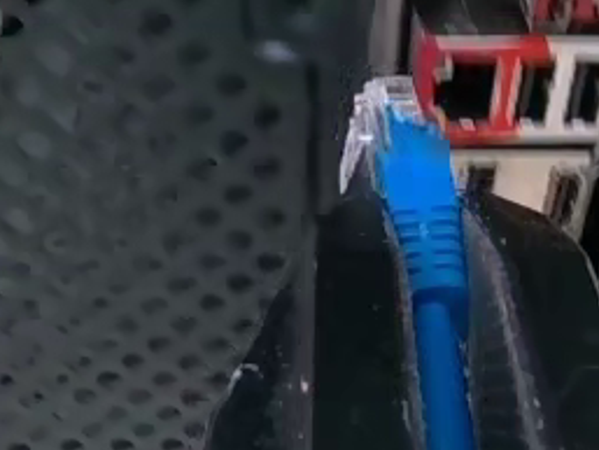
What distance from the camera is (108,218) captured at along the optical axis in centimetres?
16.2

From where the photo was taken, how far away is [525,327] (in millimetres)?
69

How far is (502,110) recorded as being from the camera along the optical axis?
154 mm

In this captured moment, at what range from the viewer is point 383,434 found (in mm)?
63

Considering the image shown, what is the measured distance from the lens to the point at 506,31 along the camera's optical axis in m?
0.144

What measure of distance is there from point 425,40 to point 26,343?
0.323 ft

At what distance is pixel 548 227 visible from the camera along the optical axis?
0.080 m

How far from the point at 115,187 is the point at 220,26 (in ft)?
0.119

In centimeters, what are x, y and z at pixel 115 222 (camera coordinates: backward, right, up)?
(-16.3, -3.2, 0.1)

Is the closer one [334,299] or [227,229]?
[334,299]

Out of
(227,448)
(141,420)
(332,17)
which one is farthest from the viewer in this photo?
(141,420)

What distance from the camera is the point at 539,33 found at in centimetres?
14.5

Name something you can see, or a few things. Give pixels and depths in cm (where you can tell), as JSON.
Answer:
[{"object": "port", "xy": [474, 85], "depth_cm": 15.0}, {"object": "blue ethernet cable", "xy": [430, 304]}]

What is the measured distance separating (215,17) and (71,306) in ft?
0.227

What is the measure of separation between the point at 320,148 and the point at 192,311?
0.153 feet

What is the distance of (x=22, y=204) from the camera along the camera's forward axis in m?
0.158

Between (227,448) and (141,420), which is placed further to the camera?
(141,420)

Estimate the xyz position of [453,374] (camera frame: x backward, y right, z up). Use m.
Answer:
(-0.079, 0.013, -0.013)
